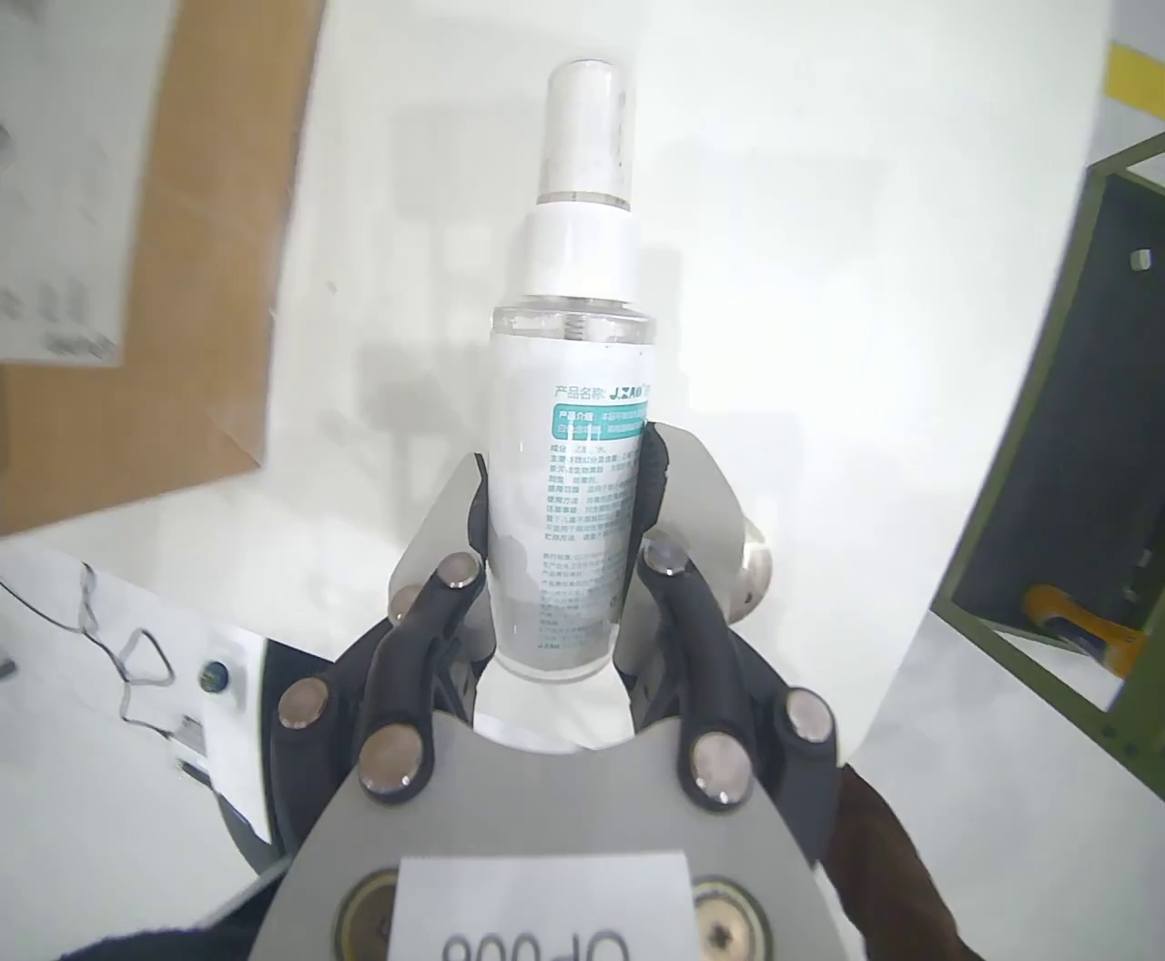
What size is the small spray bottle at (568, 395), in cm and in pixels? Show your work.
True size ≈ 14.8 cm
Endpoints: (549, 681), (591, 59)
Apparent size = √((591 - 549)² + (681 - 59)²) = 623 px
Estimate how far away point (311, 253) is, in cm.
19.4
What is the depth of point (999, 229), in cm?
15.1
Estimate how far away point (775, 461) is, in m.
0.180
